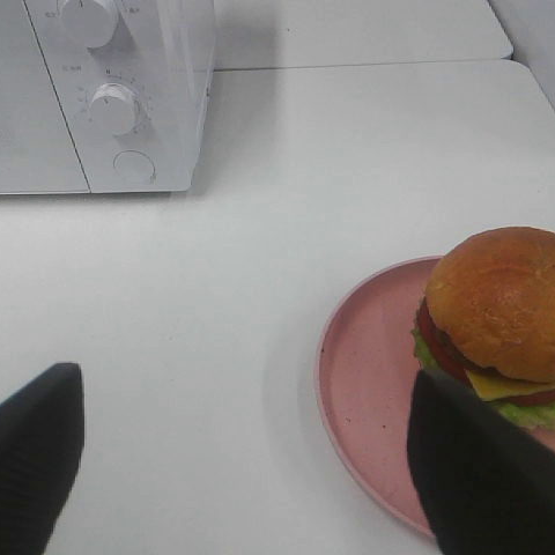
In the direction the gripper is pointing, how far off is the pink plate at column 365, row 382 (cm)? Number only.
22.8

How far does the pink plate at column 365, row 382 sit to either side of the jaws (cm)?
right by 8.1

